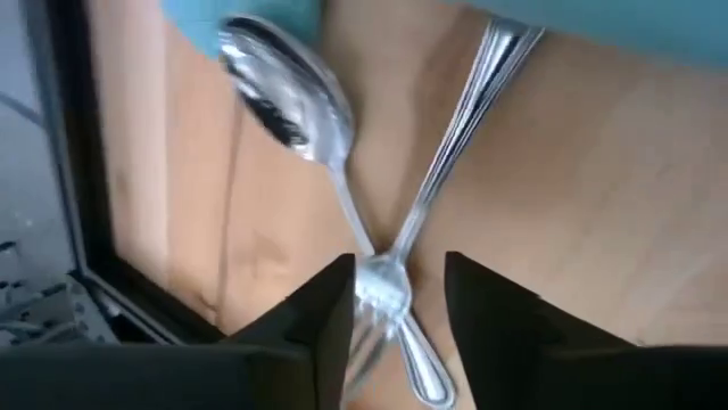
(1) To get the teal napkin located at (x=198, y=22) more centred, should the arm rotate the camera a bit left?
A) no
B) yes
Solution: B) yes
(2) If a card slides sideways across the lens and the spoon located at (x=289, y=89) is still visible after the shiny silver utensil located at (x=509, y=41) is hidden, which side did the card come from, left or right?
A) left
B) right
Solution: B) right
(3) If a robot correctly reported which side of the spoon located at (x=289, y=89) the shiny silver utensil located at (x=509, y=41) is on, what did it report, right or left?
A) right
B) left
Solution: A) right
